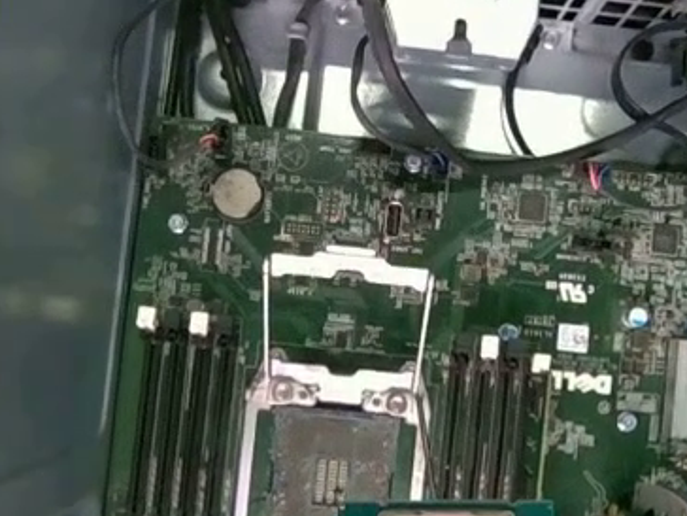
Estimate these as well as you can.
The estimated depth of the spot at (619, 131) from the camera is 30 cm.
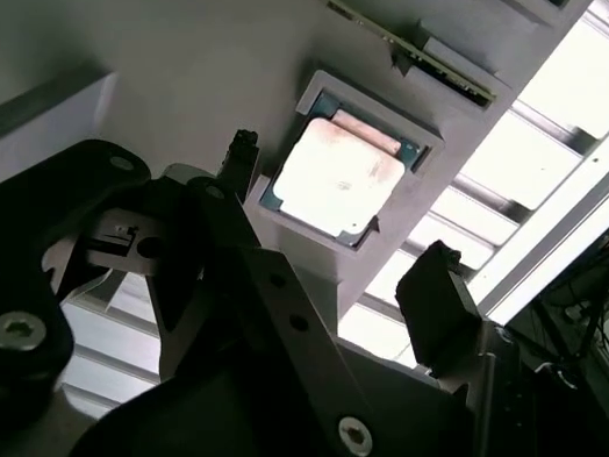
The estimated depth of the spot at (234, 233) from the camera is 10 cm.
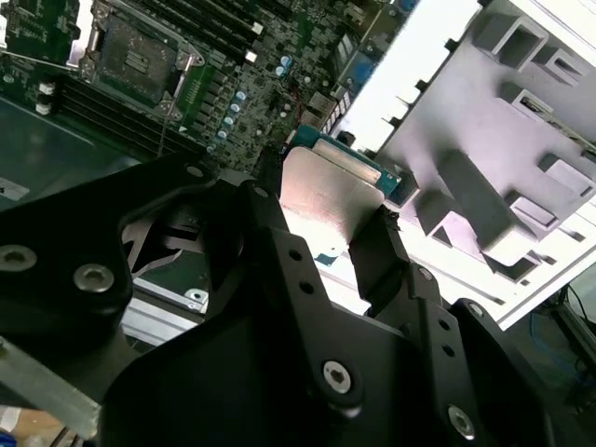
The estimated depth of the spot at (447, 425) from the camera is 6 cm.
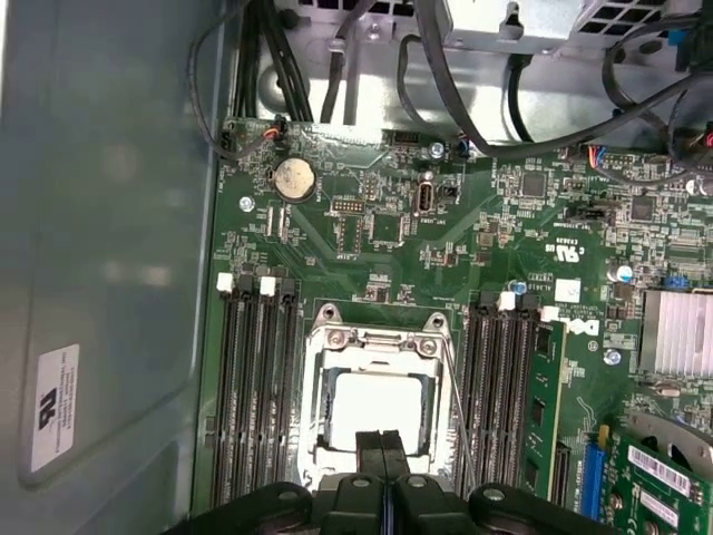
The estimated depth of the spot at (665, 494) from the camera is 18 cm.
